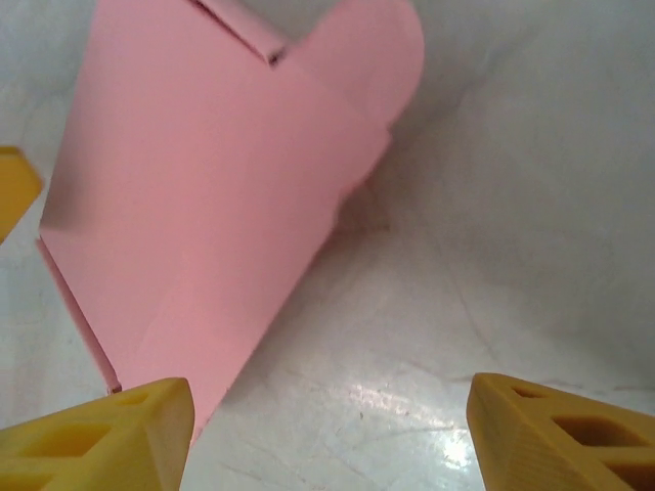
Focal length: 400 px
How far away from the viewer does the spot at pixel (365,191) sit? 13.8 centimeters.
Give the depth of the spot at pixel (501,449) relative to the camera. 7.7 centimeters.
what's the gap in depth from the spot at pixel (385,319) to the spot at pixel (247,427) 4.6 centimeters.
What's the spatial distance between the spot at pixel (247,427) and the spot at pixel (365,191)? 12.2 centimeters.
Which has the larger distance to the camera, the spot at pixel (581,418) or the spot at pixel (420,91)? The spot at pixel (420,91).
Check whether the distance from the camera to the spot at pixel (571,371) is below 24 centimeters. Yes.
